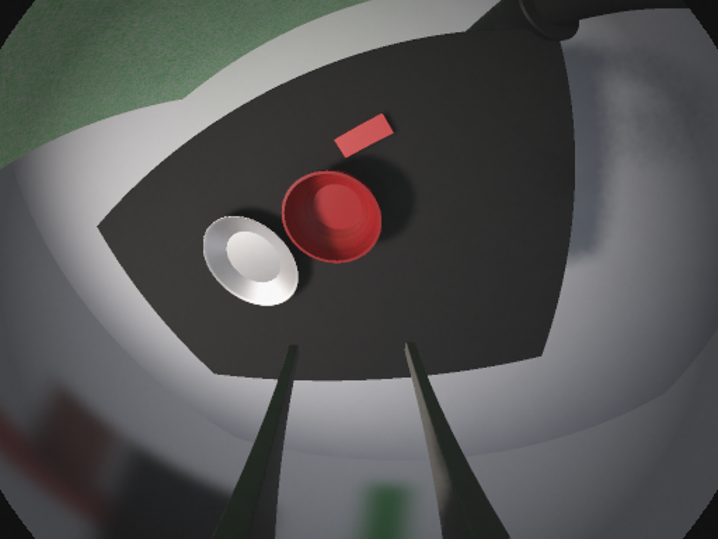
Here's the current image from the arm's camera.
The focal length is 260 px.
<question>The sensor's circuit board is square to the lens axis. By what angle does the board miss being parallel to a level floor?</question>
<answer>38 degrees.</answer>
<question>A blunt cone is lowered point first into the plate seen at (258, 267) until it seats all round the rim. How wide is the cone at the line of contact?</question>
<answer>0.191 meters.</answer>
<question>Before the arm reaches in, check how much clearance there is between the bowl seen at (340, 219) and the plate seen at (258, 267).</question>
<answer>0.036 meters.</answer>
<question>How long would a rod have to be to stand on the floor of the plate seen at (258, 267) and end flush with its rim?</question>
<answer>0.022 meters.</answer>
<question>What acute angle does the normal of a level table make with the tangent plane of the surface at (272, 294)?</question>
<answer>61 degrees.</answer>
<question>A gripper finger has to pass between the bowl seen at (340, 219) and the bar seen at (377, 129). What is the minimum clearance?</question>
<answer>0.023 meters.</answer>
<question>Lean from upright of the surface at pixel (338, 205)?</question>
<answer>90 degrees.</answer>
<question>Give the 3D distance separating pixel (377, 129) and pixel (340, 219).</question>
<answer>0.140 meters.</answer>
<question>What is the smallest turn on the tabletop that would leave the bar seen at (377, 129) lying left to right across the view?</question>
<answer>31 degrees.</answer>
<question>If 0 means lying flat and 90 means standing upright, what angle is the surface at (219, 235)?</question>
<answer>29 degrees.</answer>
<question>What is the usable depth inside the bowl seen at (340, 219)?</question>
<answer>0.043 meters.</answer>
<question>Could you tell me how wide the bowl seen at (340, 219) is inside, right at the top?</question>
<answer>0.125 meters.</answer>
